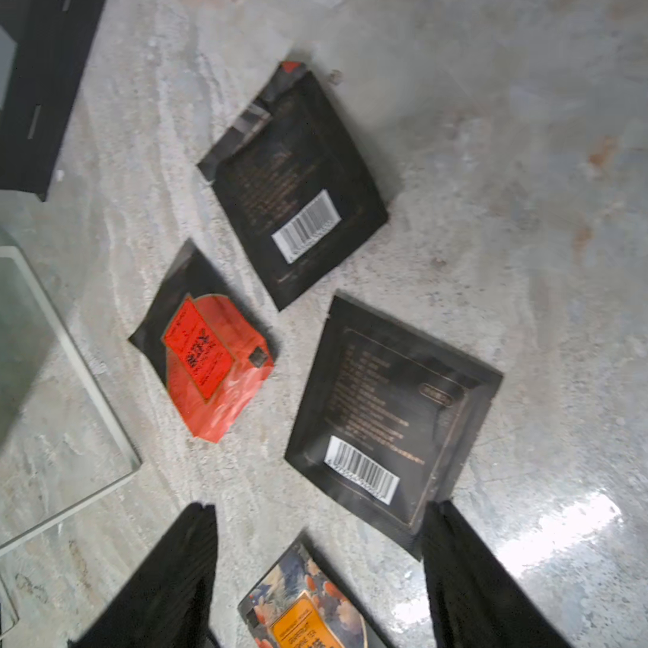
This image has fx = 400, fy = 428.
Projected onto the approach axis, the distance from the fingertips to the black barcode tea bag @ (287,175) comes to 13 centimetres.
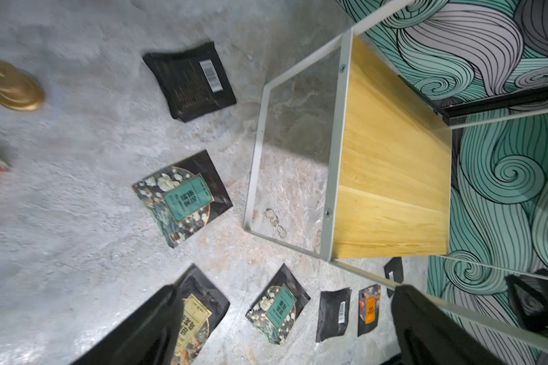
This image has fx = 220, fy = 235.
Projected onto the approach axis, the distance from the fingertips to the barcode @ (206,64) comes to 25 centimetres.
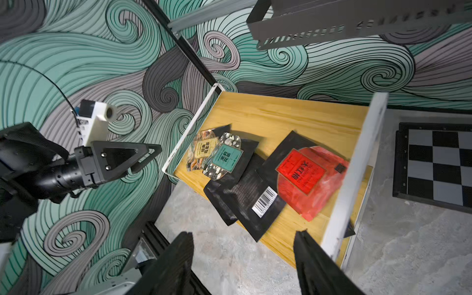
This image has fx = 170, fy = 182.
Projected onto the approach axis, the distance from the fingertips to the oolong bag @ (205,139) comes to 23 centimetres.
